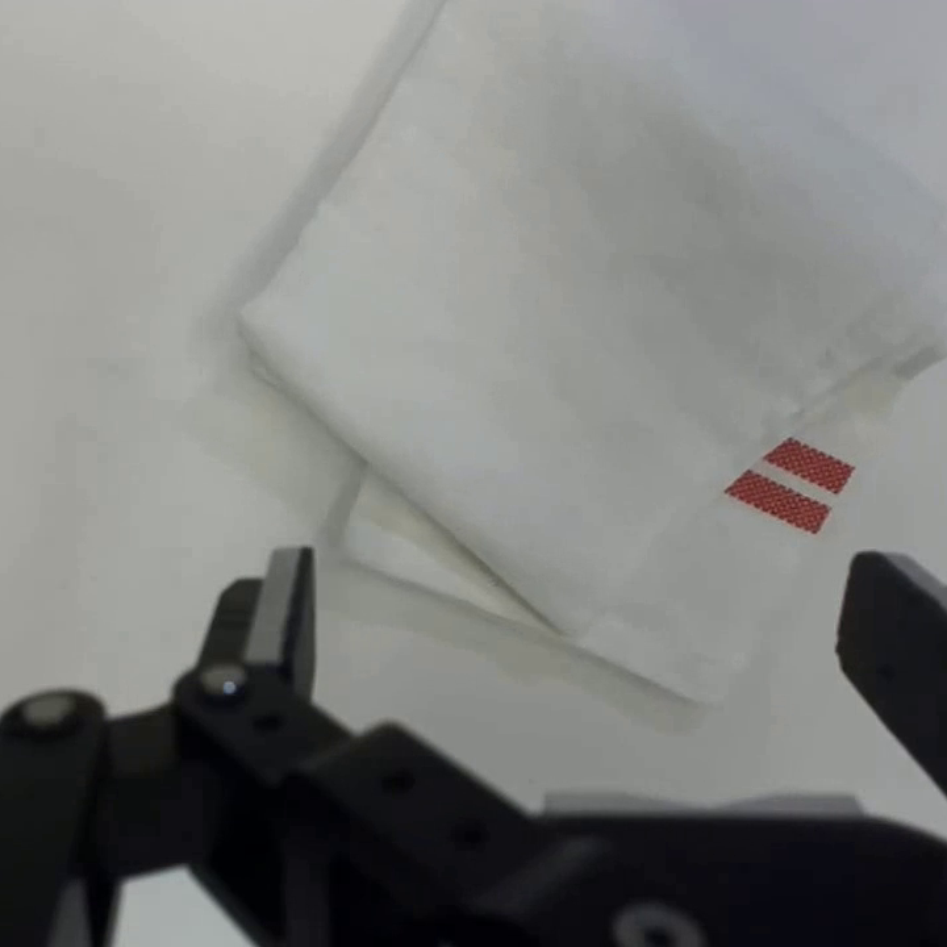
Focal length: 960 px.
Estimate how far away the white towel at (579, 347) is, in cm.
27.2
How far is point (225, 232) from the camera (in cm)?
31.0
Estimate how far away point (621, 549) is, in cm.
29.1
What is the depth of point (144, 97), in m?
0.30
